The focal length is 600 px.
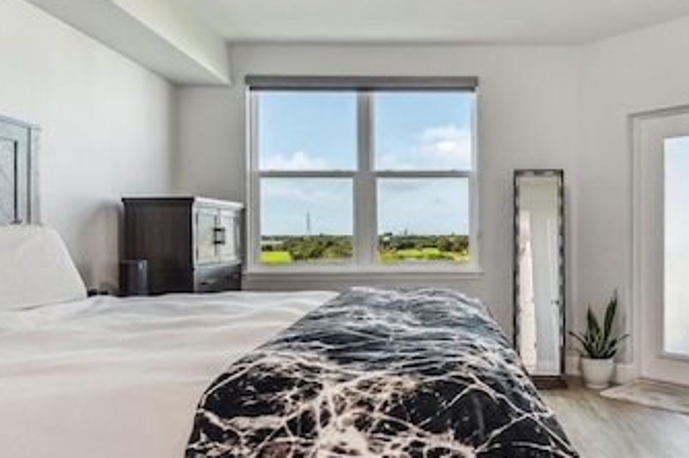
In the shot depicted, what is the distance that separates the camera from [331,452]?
1.16 meters

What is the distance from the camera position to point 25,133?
10.1 feet

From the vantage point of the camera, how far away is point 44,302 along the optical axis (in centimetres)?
250

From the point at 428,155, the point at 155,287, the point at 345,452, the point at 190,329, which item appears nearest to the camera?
the point at 345,452

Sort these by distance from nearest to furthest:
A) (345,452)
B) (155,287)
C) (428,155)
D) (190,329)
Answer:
(345,452)
(190,329)
(155,287)
(428,155)

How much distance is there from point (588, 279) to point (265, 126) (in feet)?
8.92

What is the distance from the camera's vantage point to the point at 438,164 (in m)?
4.50

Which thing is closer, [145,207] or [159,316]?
[159,316]

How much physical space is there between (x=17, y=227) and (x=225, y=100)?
2321 millimetres

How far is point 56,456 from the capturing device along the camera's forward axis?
4.10ft

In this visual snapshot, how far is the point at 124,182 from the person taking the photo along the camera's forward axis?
4.00 m

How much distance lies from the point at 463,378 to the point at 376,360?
216 millimetres

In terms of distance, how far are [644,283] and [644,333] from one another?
0.35m

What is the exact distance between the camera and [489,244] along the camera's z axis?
4.38m

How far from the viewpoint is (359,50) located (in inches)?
177

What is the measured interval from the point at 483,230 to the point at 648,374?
157 centimetres

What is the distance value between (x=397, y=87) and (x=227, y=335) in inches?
121

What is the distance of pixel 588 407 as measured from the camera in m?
3.49

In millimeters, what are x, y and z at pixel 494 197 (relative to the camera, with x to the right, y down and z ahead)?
(1143, -243, 4371)

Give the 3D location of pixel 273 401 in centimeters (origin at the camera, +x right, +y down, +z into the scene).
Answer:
(-13, 34, 123)

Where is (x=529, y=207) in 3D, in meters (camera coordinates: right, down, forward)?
(1.38, -0.16, 4.24)

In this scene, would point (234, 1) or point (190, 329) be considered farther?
point (234, 1)

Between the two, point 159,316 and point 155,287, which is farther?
point 155,287
